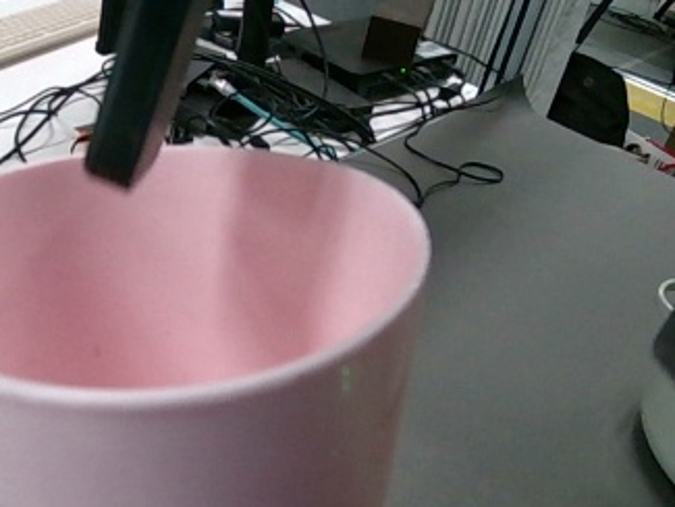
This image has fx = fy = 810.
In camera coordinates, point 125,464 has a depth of 74 millimeters.
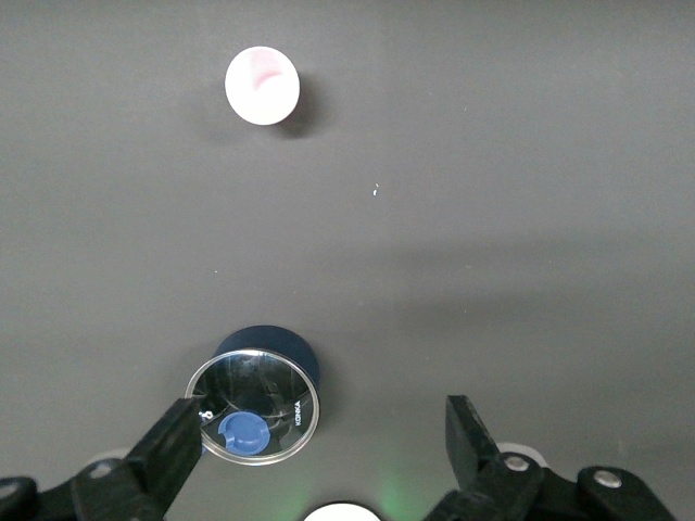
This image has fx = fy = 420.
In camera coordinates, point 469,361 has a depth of 618 millimeters.
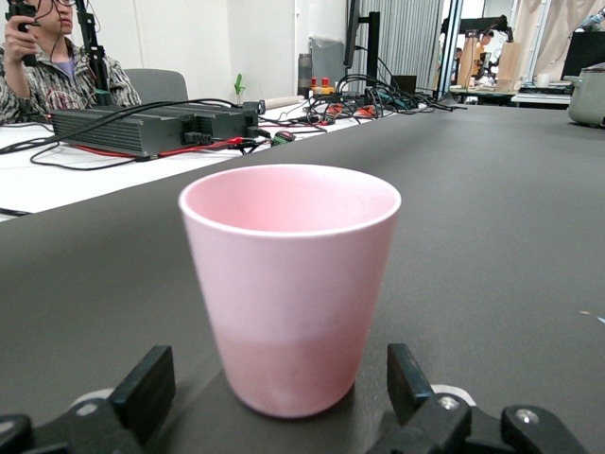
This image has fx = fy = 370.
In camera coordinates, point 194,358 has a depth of 166 millimeters.
